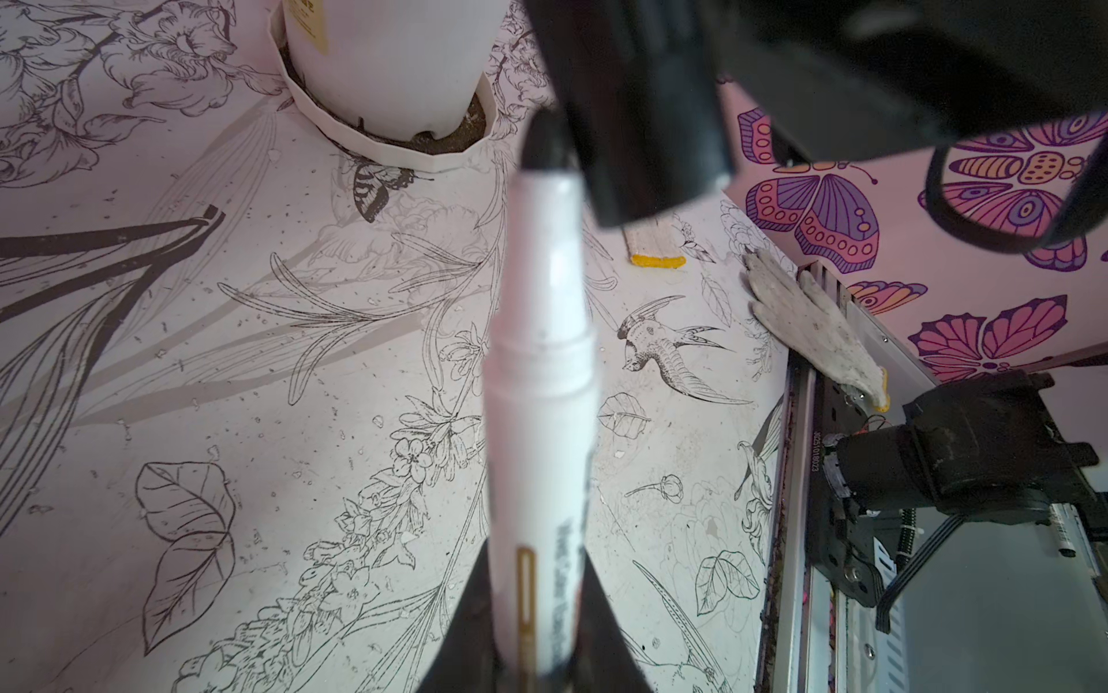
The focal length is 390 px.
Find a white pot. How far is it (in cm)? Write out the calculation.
Location: (390, 61)
Opposite edges: (297, 70), (482, 70)
Apparent size = 482 - 297 = 185 px
Actual size ≈ 12.3 cm
Distance from the camera = focal length · actual size / apparent size = 390 · 12.3 / 185 = 25.9 cm
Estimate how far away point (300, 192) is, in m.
0.245
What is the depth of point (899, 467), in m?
0.313
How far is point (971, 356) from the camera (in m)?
0.542
